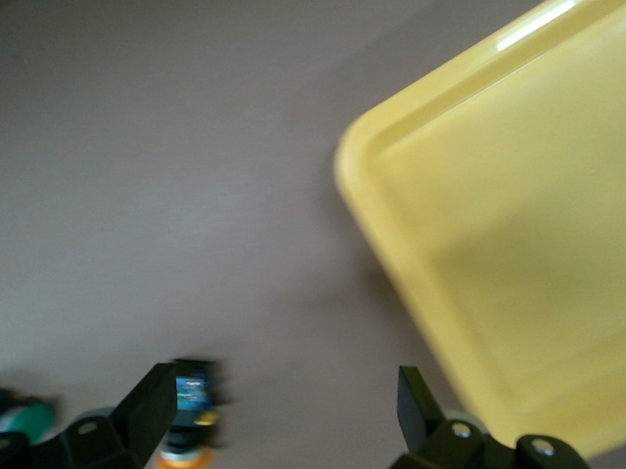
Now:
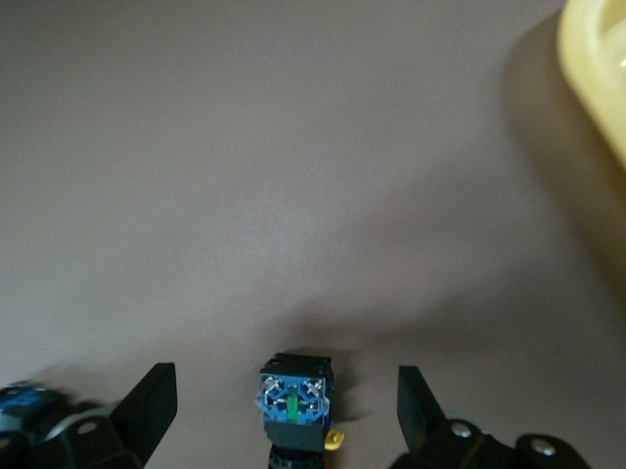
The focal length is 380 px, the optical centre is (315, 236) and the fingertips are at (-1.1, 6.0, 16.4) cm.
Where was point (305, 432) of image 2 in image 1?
[186, 415]
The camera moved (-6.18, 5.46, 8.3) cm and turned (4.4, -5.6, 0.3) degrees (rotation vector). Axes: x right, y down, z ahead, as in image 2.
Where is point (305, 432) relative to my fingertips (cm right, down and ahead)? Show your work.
In image 1: (186, 415)
Lens distortion: small
Corrected for the turn = (186, 415) rotated by (-4.4, 5.6, -0.3) degrees = (223, 447)
Shift in x = 223 − 305 = -82 px
Pixels from centre = 223 − 315 = -92 px
Depth = (focal length × move right − pixels from centre × move ahead) / shift = (380 × (-6.18) − (-92) × 8.3) / (-82) = (-2348.4 − (-763.6)) / (-82) = -1584.8 / (-82) = 19.3 cm
Right of the camera = (x − centre x) × depth / focal length = (305 − 315) × 19.3 / 380 = -0.5 cm
Down from the camera = (y − centre y) × depth / focal length = (432 − 236) × 19.3 / 380 = 10.0 cm
From the fingertips = (right, down, depth) − fingertips = (-0.5, 10.0, 19.3) − (-1.1, 6.0, 16.4) = (0.6, 4.0, 2.9) cm
Between the fingers? no
